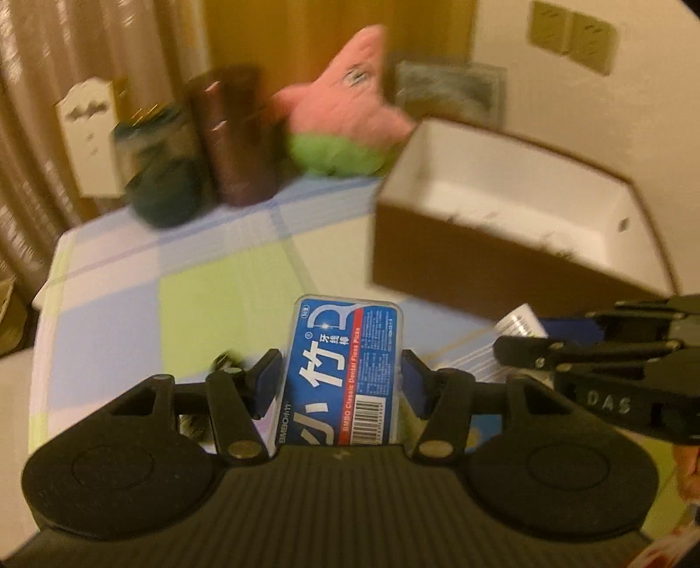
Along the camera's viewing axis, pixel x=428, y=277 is 12 inches out.
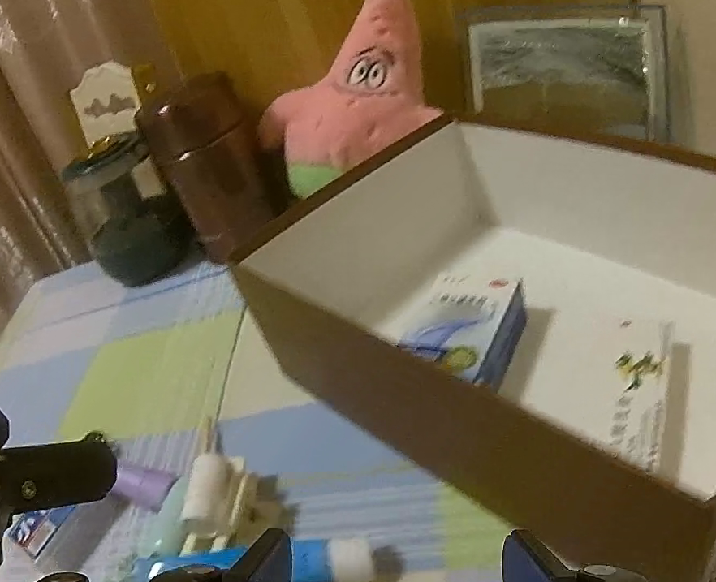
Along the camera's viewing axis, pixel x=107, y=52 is 55 inches out.
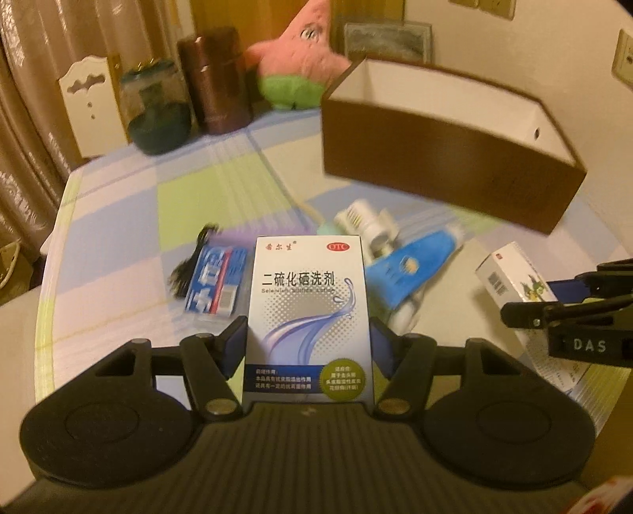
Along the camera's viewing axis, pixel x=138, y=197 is 16 inches out.
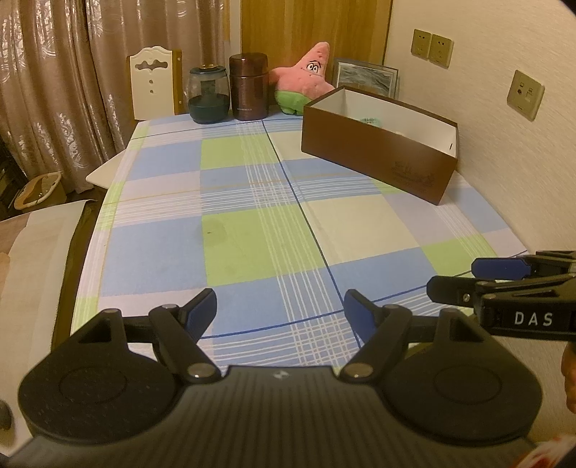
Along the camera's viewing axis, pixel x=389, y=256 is 16 inches out.
